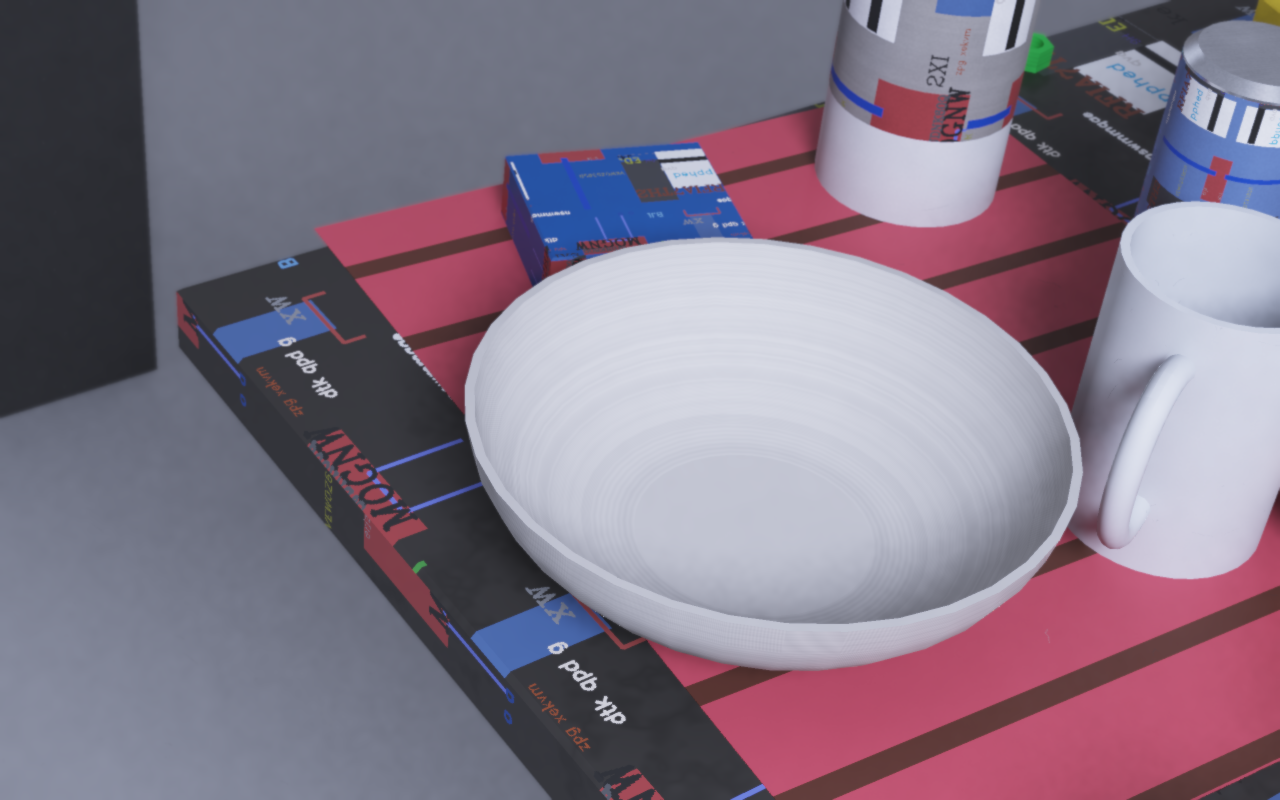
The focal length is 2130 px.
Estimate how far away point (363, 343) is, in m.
0.762
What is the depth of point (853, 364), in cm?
74.1
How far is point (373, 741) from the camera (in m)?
1.775
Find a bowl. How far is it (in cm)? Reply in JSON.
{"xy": [770, 450], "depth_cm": 72.9}
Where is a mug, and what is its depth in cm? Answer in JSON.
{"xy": [1183, 393], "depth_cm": 66.1}
